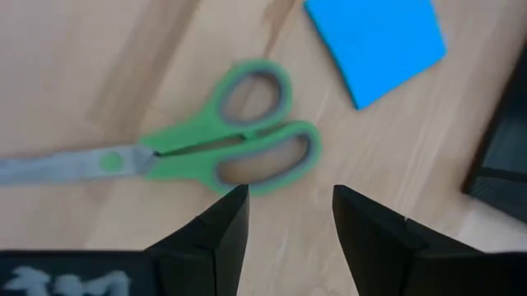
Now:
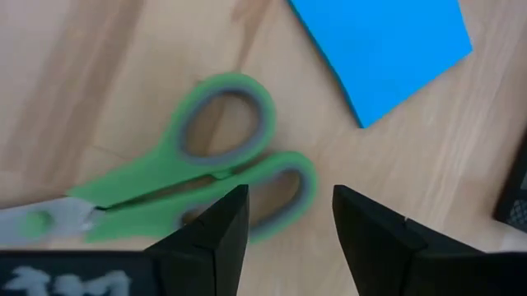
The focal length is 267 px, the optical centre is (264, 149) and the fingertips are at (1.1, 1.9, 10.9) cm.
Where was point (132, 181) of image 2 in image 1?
[182, 135]
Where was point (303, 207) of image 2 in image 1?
[307, 168]
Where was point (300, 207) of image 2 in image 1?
[305, 168]
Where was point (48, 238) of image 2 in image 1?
[116, 176]
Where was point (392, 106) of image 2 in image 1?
[382, 93]
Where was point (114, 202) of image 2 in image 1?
[167, 149]
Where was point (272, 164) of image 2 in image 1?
[287, 131]
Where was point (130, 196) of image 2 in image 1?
[180, 145]
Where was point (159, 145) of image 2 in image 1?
[202, 111]
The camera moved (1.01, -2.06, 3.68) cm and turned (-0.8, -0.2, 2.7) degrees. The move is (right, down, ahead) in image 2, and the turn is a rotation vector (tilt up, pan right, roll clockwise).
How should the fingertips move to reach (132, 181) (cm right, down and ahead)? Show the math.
In image 1: (182, 135)
Lens distortion: small
Corrected for the turn = (182, 135) rotated by (0.8, 0.2, -2.7) degrees = (182, 135)
Disparity in x = 182 - 132 = 50 px
Pixels from centre = 182 - 264 = -82 px
Depth = (focal length · move right - pixels from centre · move ahead) / disparity = (267 · 1.01 - (-82) · 3.68) / 50 = (269.67 - (-301.76)) / 50 = 571.43 / 50 = 11.4 cm
Right of the camera = (x - centre x) · depth / focal length = (132 - 264) · 11.4 / 267 = -5.6 cm
Down from the camera = (y - centre y) · depth / focal length = (181 - 149) · 11.4 / 267 = 1.4 cm
Offset = (right, down, depth) - fingertips = (-5.6, 1.4, 11.4) - (1.1, 1.9, 10.9) = (-6.7, -0.5, 0.5) cm
Between the fingers? no
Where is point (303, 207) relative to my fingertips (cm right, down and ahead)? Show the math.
In image 1: (307, 168)
Lens distortion: small
Corrected for the turn = (307, 168) rotated by (0.8, 0.2, -2.7) degrees = (309, 162)
Disparity in y = 162 - 207 = -45 px
Pixels from centre = 162 - 149 = 13 px
Depth = (focal length · move down - pixels from centre · move ahead) / disparity = (267 · (-2.06) - 13 · 3.68) / (-45) = (-550.02 - 47.84) / (-45) = -597.86 / (-45) = 13.3 cm
Right of the camera = (x - centre x) · depth / focal length = (303 - 264) · 13.3 / 267 = 1.9 cm
Down from the camera = (y - centre y) · depth / focal length = (207 - 149) · 13.3 / 267 = 2.9 cm
Offset = (right, down, depth) - fingertips = (1.9, 2.9, 13.3) - (1.1, 1.9, 10.9) = (0.8, 1.0, 2.4) cm
Between the fingers? no
